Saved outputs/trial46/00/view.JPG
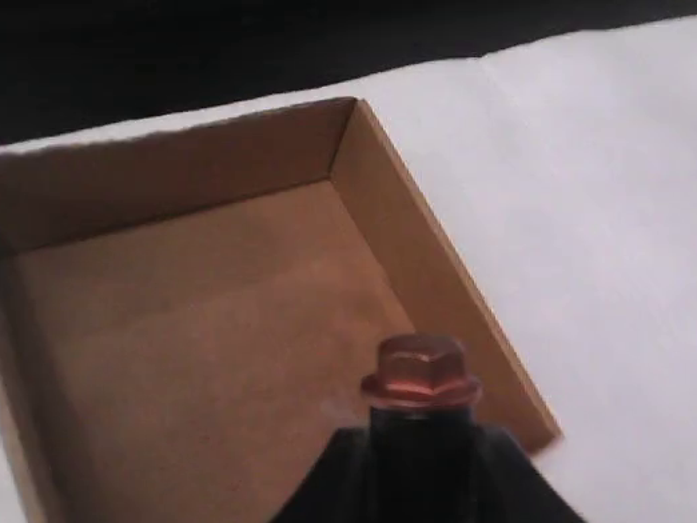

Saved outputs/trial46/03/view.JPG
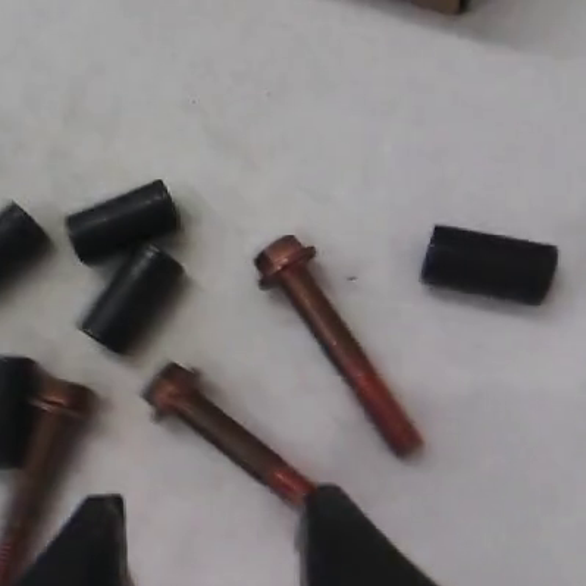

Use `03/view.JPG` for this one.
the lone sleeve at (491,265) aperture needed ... 17 mm.
